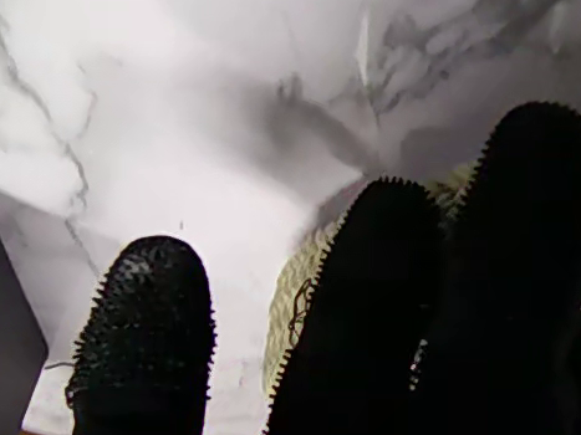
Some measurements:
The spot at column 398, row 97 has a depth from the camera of 0.127 meters.
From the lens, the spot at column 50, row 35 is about 0.134 meters away.
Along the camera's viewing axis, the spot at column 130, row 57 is 0.134 meters out.
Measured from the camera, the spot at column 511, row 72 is 0.115 meters away.
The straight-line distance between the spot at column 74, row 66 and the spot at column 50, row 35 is 0.008 meters.
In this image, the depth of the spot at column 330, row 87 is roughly 0.129 meters.
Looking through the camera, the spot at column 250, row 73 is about 0.131 meters away.
